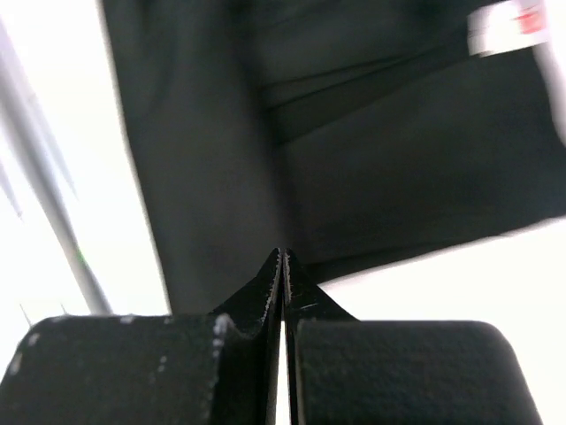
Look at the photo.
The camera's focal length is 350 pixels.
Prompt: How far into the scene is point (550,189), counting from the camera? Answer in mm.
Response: 218

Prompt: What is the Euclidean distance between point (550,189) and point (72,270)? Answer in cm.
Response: 33.3

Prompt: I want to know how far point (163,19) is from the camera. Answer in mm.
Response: 220

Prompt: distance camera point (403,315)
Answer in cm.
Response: 23.2

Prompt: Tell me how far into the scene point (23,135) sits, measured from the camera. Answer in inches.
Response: 10.0

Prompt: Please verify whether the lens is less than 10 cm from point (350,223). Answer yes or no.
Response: no

